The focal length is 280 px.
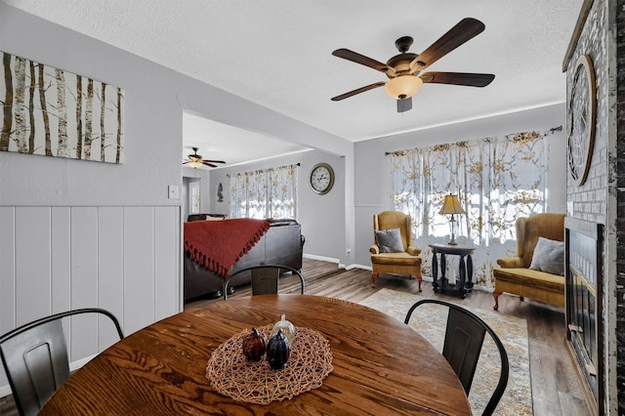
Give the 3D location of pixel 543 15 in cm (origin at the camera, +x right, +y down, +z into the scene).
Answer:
(151, -126, 181)

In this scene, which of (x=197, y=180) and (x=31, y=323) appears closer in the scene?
(x=31, y=323)

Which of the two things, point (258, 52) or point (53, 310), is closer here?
point (53, 310)

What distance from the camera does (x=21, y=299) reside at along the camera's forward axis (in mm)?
1702

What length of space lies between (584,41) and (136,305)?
3.48m

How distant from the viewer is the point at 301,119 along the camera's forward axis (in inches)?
151

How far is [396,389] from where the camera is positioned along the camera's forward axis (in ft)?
2.48

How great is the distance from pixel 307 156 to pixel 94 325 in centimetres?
462

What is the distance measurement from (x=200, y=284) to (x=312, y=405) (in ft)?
9.58

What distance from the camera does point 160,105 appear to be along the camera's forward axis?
7.70 feet

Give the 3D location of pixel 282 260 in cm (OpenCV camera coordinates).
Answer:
(-47, 82, 434)

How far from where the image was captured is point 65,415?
2.16ft

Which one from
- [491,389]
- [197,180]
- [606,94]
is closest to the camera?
[606,94]

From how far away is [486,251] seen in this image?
374 centimetres

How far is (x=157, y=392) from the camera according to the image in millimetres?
741

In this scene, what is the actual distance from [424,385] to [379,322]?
0.42 meters

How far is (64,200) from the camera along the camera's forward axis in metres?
1.86

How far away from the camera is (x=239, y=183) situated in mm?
7367

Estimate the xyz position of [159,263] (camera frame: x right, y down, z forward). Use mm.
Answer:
(-1278, 461, 2314)

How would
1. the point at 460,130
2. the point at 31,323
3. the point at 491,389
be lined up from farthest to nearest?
the point at 460,130
the point at 491,389
the point at 31,323

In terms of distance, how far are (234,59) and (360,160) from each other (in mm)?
3178

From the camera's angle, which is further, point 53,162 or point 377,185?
point 377,185

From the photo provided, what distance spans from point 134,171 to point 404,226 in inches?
141
